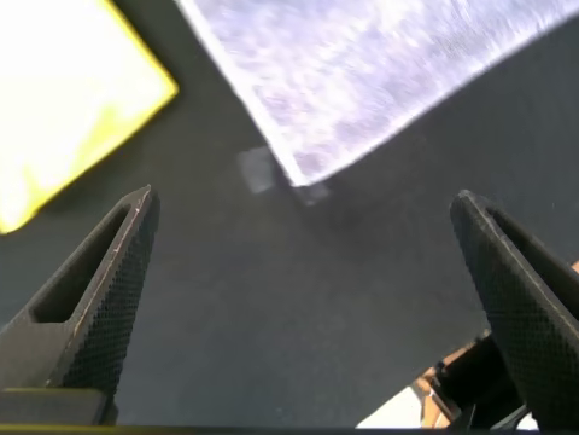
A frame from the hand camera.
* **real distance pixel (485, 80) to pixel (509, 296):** 223 mm
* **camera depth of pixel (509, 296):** 92 mm
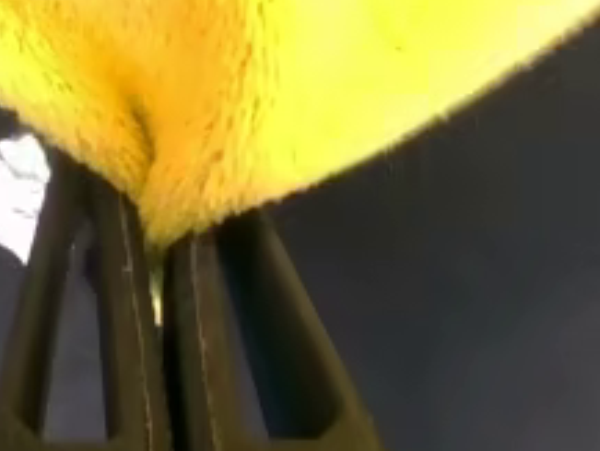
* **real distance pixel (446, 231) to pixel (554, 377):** 64 mm
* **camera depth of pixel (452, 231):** 198 mm
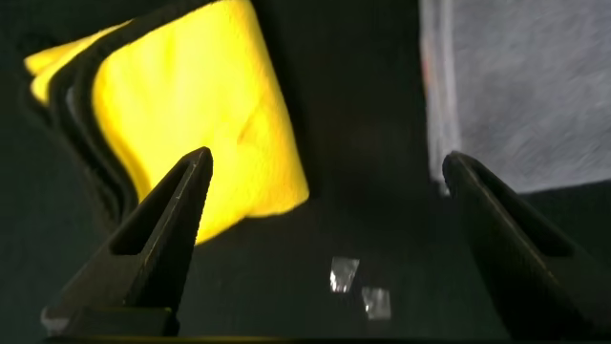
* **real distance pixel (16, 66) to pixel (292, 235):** 251 mm
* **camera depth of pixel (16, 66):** 237 mm
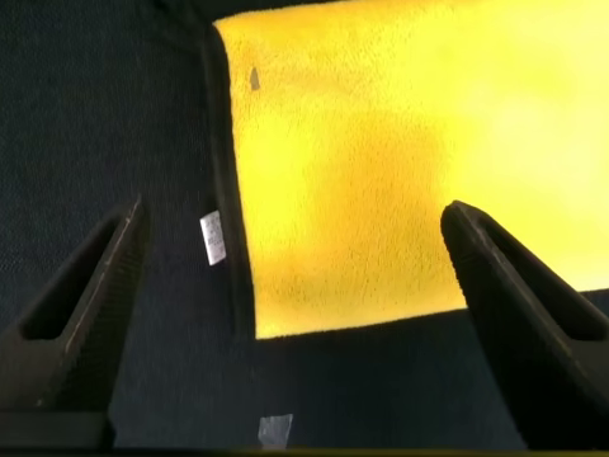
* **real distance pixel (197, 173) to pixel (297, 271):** 66 mm
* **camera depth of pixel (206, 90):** 182 mm
